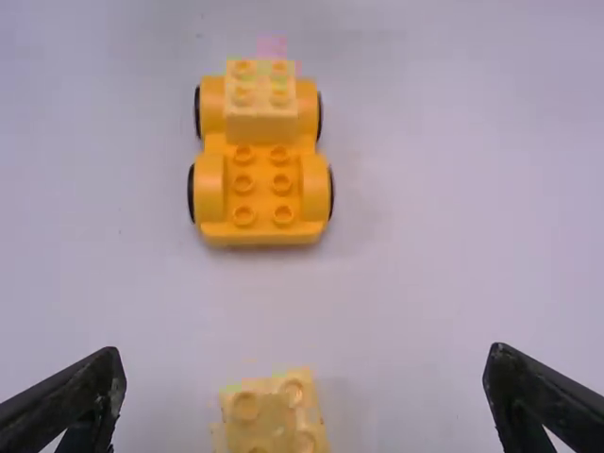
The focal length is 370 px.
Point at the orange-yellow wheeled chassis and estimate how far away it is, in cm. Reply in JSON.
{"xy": [262, 193], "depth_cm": 15.9}
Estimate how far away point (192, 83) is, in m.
0.213
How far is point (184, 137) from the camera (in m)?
0.194
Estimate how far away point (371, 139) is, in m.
0.210
